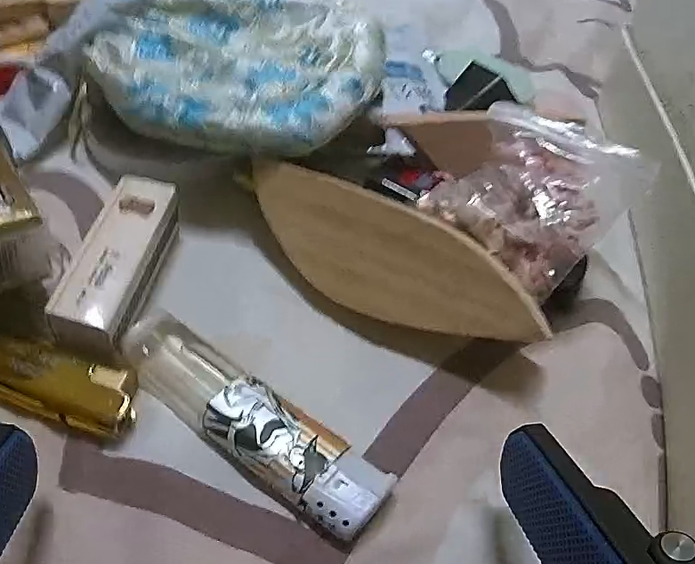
between the point at x=351, y=552 and the point at x=159, y=355 which is further from camera
point at x=159, y=355
Which of these two is further from the camera: the point at x=329, y=258, the point at x=80, y=434?
point at x=329, y=258
Between the point at x=642, y=338 and the point at x=159, y=355, how far is it in cm? Digits only.
15.0
Depth of the point at x=129, y=248 from the viewer in cm? Digits only.
14.4
What's the 3D distance the point at x=329, y=258 to the point at x=351, y=552 in cm? Digits only.
8.0
depth of the point at x=140, y=245
In cm, please. Digits only.
14.5
